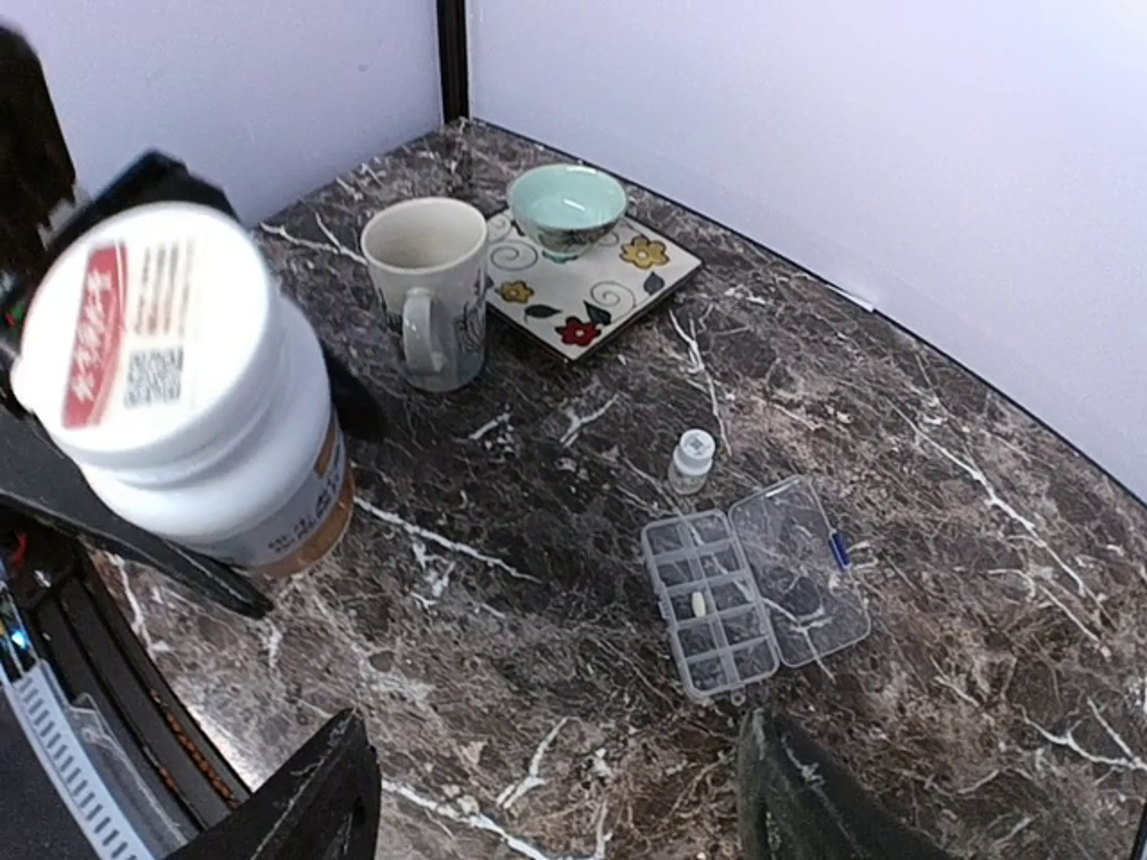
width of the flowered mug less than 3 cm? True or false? false
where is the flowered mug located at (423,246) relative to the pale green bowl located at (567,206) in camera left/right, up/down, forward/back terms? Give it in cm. left 11.4 cm; down 8.5 cm; back 14.4 cm
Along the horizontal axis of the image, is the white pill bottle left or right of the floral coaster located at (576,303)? left
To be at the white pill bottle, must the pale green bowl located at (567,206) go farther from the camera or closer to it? closer
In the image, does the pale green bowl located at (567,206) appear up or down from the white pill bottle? up
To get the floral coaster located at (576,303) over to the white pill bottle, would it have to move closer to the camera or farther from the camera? closer
